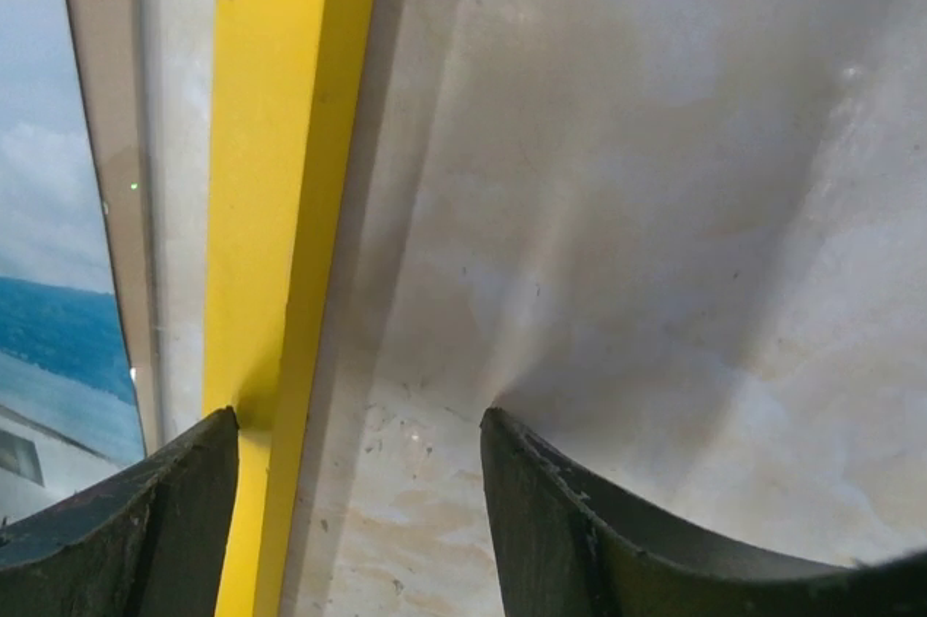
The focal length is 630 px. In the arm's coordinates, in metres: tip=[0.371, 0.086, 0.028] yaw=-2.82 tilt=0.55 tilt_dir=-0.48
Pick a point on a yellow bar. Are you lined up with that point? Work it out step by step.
Yellow bar: pixel (292, 24)
Spot straight below the gripper: (383, 392)
Offset right in the picture ≈ -0.009 m
Offset up in the picture ≈ 0.084 m
Picture right, in the arm's axes = (cos(yaw), sin(yaw)) = (cos(-2.82), sin(-2.82)) = (-0.949, -0.316)
Picture up, in the arm's axes = (-sin(yaw), cos(yaw)) = (0.316, -0.949)
Move = offset right × picture right + offset up × picture up = -0.009 × (-0.949, -0.316) + 0.084 × (0.316, -0.949) = (0.035, -0.077) m
Goal = tip + move = (0.371, 0.086) + (0.035, -0.077) = (0.406, 0.009) m
Distance to move = √(0.035² + (-0.077)²) = 0.085 m
Lined up (within 0.02 m)? 0.085 ≥ 0.02, so no
